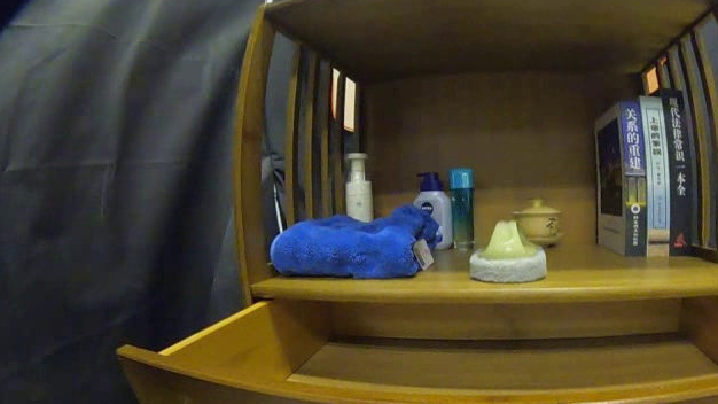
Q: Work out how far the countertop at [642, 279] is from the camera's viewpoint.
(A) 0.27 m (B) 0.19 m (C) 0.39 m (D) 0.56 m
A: A
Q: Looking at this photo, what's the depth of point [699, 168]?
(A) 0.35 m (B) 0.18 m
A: A
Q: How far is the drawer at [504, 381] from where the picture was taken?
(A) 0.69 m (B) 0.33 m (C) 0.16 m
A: B
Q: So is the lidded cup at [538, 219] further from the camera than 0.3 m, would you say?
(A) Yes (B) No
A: A
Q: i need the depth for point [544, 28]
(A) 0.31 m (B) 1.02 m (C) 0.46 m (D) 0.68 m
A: C
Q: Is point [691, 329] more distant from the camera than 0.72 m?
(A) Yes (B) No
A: B
